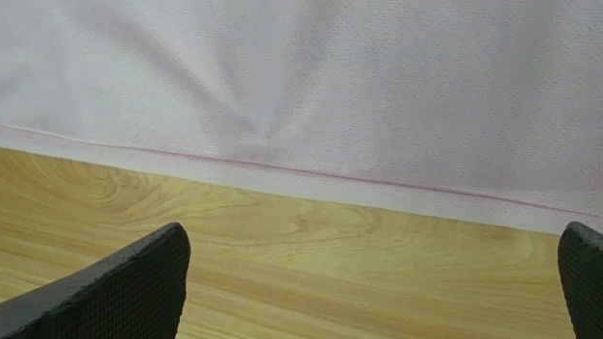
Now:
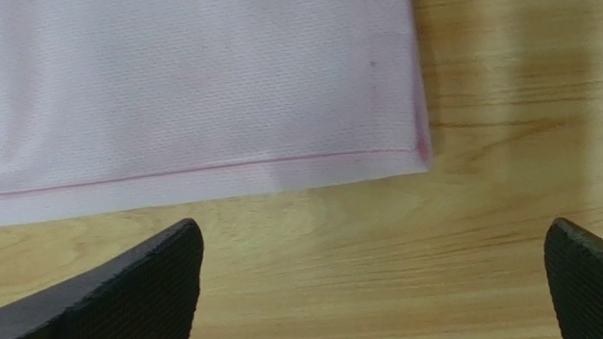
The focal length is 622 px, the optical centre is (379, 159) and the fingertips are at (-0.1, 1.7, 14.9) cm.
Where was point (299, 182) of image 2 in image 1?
[517, 222]
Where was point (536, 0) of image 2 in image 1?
out of view
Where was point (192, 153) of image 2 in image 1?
[434, 174]
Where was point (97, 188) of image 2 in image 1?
[339, 181]
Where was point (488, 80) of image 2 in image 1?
out of view
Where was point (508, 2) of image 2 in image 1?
out of view
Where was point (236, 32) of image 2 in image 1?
[504, 84]
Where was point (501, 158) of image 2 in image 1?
out of view
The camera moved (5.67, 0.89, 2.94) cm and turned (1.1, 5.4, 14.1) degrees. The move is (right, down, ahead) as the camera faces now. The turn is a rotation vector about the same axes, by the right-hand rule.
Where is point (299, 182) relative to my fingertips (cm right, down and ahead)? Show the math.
Match in image 1: (517, 222)
Lens distortion: small
With the camera's turn undone = (517, 222) rotated by (-1.1, -5.4, -14.1) degrees = (470, 205)
Parallax in x = 470 − 299 = 171 px
Pixels from centre = 470 − 379 = 91 px
Depth = (focal length × move right − pixels from centre × move ahead) ÷ parallax = (622 × 5.67 − 91 × 2.94) ÷ 171 = (3526.74 − 267.54) ÷ 171 = 3259.2 ÷ 171 = 19.1 cm
Right of the camera = (x − centre x) × depth ÷ focal length = (299 − 379) × 19.1 ÷ 622 = -2.5 cm
Down from the camera = (y − centre y) × depth ÷ focal length = (182 − 159) × 19.1 ÷ 622 = 0.7 cm
Offset = (right, down, depth) − fingertips = (-2.5, 0.7, 19.1) − (-0.1, 1.7, 14.9) = (-2.4, -1.0, 4.2) cm
If I closed now, would that point be between the fingertips? no
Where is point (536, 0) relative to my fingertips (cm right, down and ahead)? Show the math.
Match in image 1: out of view, so can't triangulate
Depth by eye ≈ 17.0 cm
Right of the camera = (x − centre x) × depth ÷ focal length = (536 − 379) × 17.0 ÷ 622 = 4.3 cm
Down from the camera = (y − centre y) × depth ÷ focal length = (0 − 159) × 17.0 ÷ 622 = -4.3 cm
Offset = (right, down, depth) − fingertips = (4.3, -4.3, 17.0) − (-0.1, 1.7, 14.9) = (4.4, -6.0, 2.1) cm
If I closed now, would that point be between the fingertips? no
